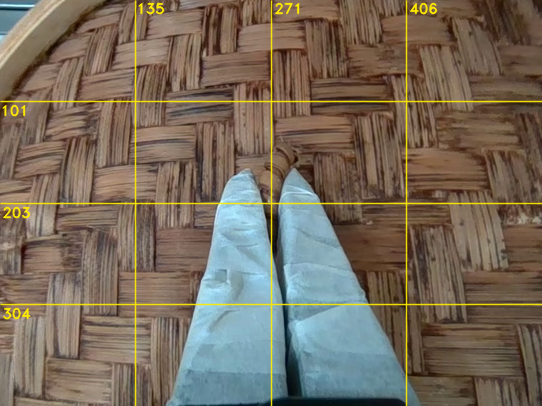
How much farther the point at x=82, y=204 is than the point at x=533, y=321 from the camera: 1.0 inches.
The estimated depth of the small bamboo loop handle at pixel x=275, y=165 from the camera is 6.2 inches.
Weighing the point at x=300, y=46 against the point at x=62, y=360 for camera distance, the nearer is the point at x=62, y=360.
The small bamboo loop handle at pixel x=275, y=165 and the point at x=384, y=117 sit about 2.1 inches from each other.
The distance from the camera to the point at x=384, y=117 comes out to 7.1 inches.
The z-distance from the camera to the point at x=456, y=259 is 6.3 inches.
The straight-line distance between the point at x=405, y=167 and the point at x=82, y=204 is 5.3 inches.
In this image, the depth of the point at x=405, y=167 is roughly 6.8 inches.
